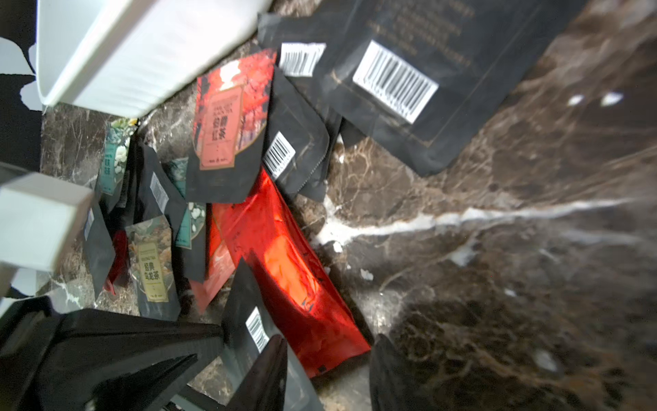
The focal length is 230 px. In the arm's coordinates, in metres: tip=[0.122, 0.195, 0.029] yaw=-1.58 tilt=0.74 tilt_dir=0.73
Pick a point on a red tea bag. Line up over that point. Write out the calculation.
Red tea bag: pixel (295, 285)
Going straight down, the gripper lands at: (339, 331)
Error right in the picture ≈ -0.022 m
Error up in the picture ≈ 0.017 m
Picture right, in the arm's axes = (cos(yaw), sin(yaw)) = (cos(-1.58), sin(-1.58)) = (-0.009, -1.000)
Picture up, in the arm's axes = (-sin(yaw), cos(yaw)) = (1.000, -0.009)
Move = error right * picture right + error up * picture up = -0.022 * (-0.009, -1.000) + 0.017 * (1.000, -0.009) = (0.017, 0.022) m
Target = tip + move = (0.122, 0.195) + (0.017, 0.022) = (0.139, 0.217) m
Distance to move = sqrt(0.017^2 + 0.022^2) = 0.028 m
Already lined up (within 0.02 m)? 0.028 >= 0.02, so no
